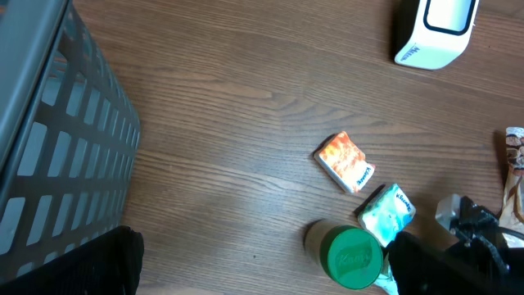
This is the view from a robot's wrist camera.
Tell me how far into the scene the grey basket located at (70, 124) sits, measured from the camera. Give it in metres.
Approximately 0.156 m

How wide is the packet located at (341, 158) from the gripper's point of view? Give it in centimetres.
Approximately 5.4 cm

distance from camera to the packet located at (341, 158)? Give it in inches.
Approximately 14.4 in

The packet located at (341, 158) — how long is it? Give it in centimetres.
Approximately 7.5 cm

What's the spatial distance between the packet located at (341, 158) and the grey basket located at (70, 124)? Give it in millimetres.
Approximately 306 mm

